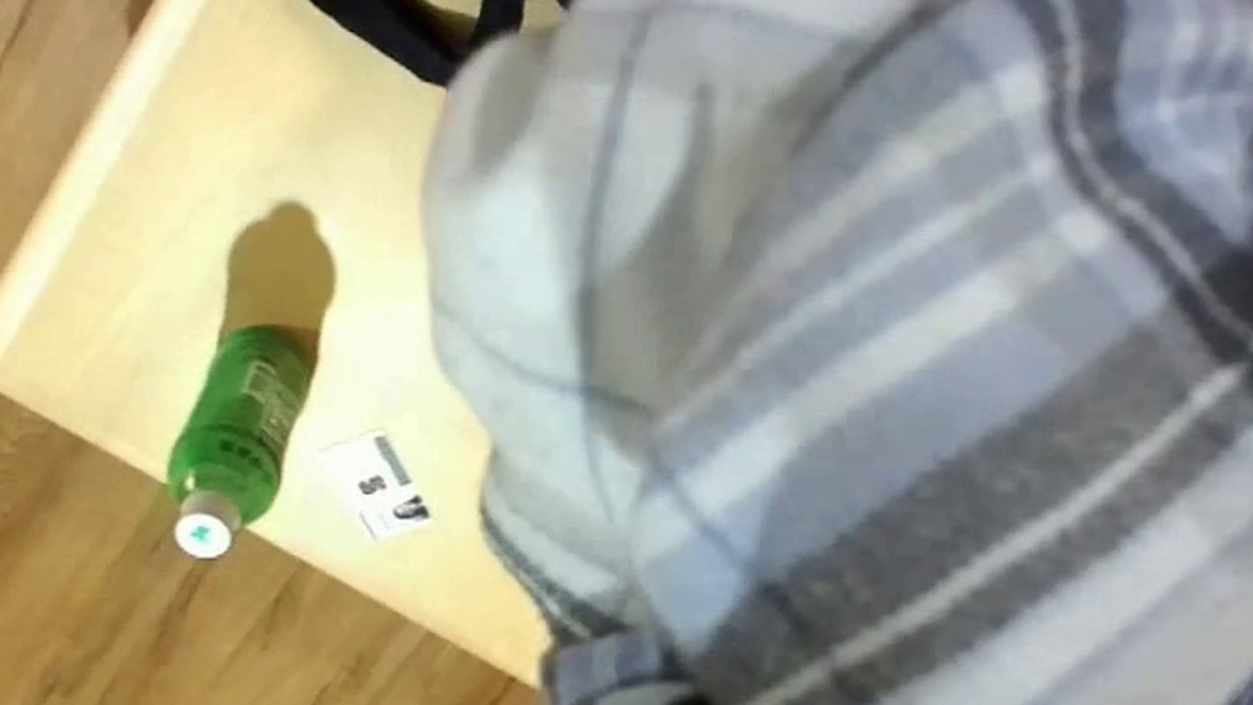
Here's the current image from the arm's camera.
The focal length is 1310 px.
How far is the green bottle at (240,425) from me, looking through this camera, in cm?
77.6 centimetres.
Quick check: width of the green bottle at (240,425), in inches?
2.4 inches.
